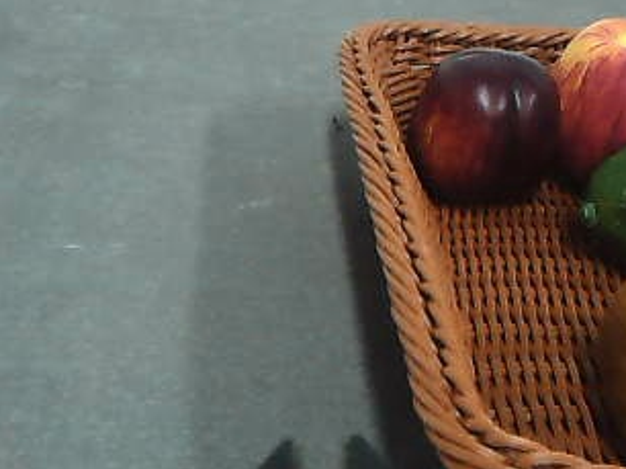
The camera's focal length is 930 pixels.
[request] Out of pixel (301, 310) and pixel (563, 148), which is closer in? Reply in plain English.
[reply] In the depth comparison of pixel (301, 310) and pixel (563, 148), the closer one is pixel (301, 310).
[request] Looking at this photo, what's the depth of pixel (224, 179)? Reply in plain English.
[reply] The range from the camera to pixel (224, 179) is 42.0 centimeters.
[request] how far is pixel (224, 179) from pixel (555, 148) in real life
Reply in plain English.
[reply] Going straight from pixel (555, 148) to pixel (224, 179) covers 14.6 centimeters.
